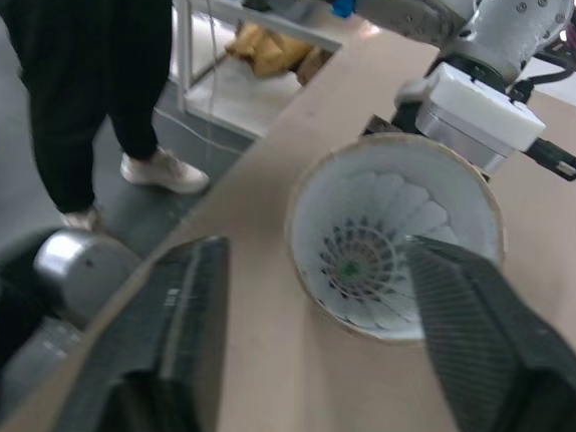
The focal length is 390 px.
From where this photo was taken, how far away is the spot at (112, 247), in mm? 383 millimeters
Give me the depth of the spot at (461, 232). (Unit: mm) 167 millimeters
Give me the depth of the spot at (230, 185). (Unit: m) 0.296 meters
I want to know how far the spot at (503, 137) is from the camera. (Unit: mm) 177 millimeters
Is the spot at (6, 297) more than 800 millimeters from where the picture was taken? No
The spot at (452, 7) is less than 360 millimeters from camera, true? Yes
